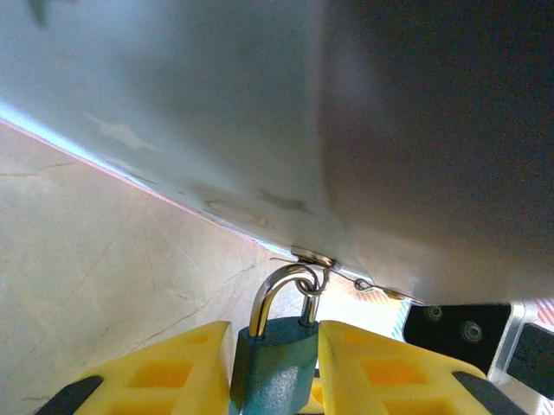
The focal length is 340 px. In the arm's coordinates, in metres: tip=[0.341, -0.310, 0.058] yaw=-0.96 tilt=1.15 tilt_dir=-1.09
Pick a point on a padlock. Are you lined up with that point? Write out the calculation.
Padlock: at (270, 367)
Spot straight below the gripper: (274, 337)
Gap right in the image: about -0.008 m
Gap up in the image: about -0.001 m
Image right, in the arm's axes = (cos(yaw), sin(yaw)) = (cos(-0.96), sin(-0.96)) = (0.574, -0.819)
Image up, in the arm's axes = (-sin(yaw), cos(yaw)) = (0.819, 0.574)
Move = gap right * image right + gap up * image up = -0.008 * (0.574, -0.819) + (-0.001) * (0.819, 0.574) = (-0.005, 0.006) m
Target = tip + move = (0.341, -0.310) + (-0.005, 0.006) = (0.336, -0.304) m
Length of the move = sqrt((-0.005)^2 + 0.006^2) = 0.008 m
Lined up (within 0.02 m)? 0.008 < 0.02, so yes
